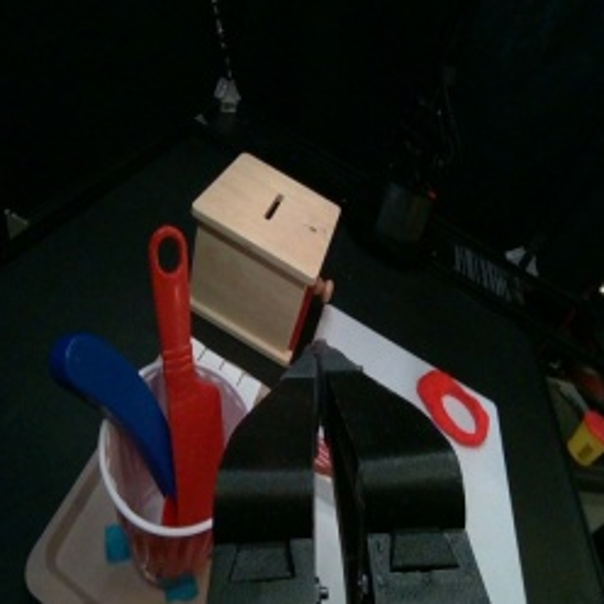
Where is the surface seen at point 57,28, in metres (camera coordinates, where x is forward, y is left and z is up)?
(0.448, 0.291, 0.245)

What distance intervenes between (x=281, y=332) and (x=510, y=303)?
563 millimetres

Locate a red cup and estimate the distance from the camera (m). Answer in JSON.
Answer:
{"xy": [164, 512], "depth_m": 0.268}

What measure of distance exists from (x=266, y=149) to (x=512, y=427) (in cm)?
64.6

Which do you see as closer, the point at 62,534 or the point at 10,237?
the point at 62,534

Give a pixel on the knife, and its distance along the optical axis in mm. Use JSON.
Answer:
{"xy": [179, 354], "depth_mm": 254}

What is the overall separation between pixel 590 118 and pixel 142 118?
895mm

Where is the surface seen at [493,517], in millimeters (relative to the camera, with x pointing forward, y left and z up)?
(454, -229, -194)

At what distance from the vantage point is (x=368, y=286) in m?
0.665

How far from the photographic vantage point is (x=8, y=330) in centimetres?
38.6

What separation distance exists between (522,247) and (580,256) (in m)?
0.124

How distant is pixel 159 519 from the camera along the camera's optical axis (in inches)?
11.31

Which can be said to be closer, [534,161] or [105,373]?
[105,373]

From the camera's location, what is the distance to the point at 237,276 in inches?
17.37

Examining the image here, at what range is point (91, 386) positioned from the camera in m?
0.204

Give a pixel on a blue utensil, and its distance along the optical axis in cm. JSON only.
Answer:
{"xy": [110, 398], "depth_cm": 21.6}

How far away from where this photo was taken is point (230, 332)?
0.477 meters

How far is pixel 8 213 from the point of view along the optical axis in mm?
456

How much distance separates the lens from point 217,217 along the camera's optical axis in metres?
0.413

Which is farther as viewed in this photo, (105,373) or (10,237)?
(10,237)
